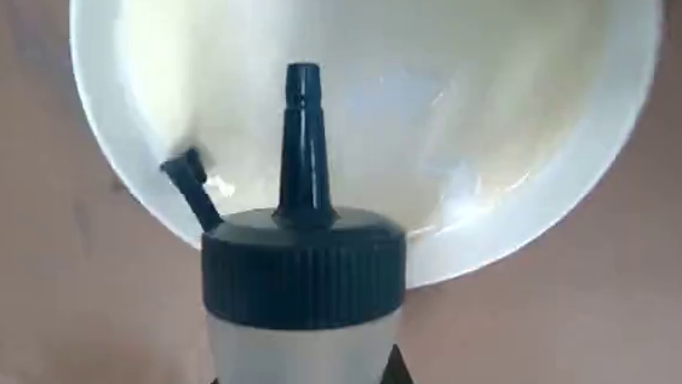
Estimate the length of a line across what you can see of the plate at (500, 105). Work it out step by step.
True span ≈ 18.2 cm
Opposite edges: (82, 105), (642, 105)
Span in pixels = 642 - 82 = 560 px
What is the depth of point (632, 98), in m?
0.148
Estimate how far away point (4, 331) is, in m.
0.291
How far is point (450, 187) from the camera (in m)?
0.197
